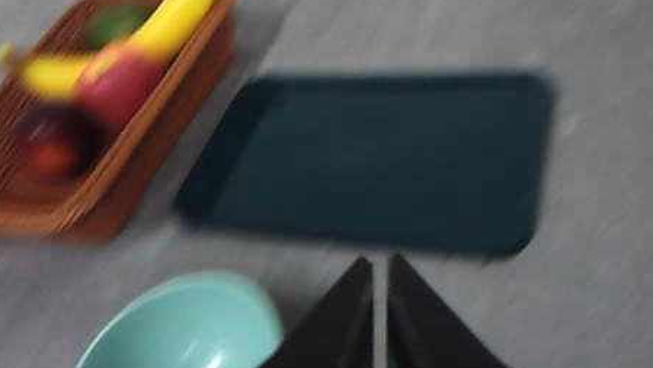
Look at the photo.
To reach the teal bowl at pixel [169, 364], which way would the dark tray at pixel [380, 159] need to slide across the image, right or left?
left
For moving the dark tray at pixel [380, 159] to the teal bowl at pixel [169, 364], state the direction in the image: up or down.
down
